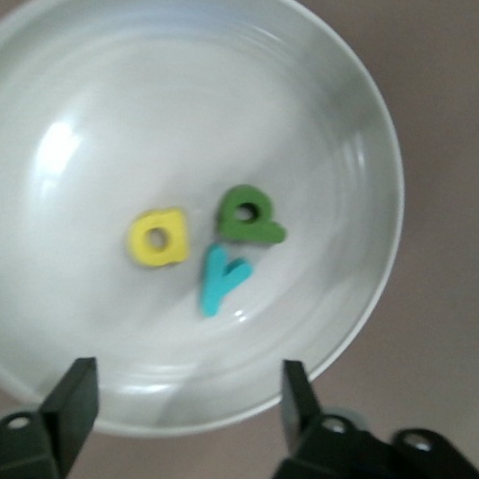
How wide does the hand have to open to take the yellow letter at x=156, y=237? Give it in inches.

Maybe 1.0 inches.

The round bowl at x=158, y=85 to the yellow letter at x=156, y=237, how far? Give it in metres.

It's about 0.067 metres.

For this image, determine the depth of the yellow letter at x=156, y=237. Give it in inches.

Somewhere near 7.8 inches.

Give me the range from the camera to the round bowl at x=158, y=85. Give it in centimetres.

Approximately 18.2 centimetres.

